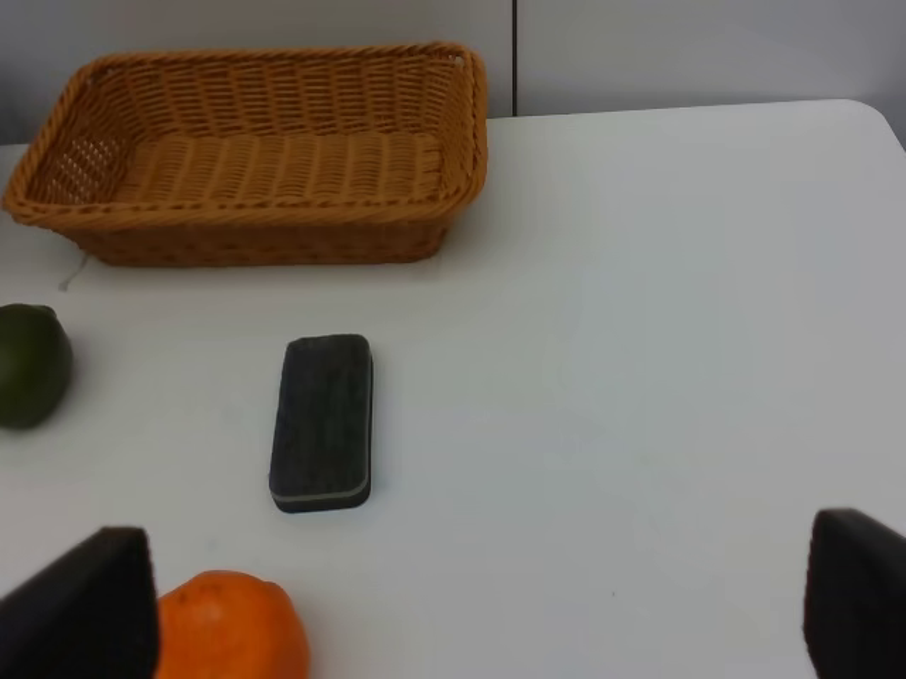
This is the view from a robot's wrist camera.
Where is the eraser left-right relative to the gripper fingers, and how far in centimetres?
Approximately 6.4 cm to the left.
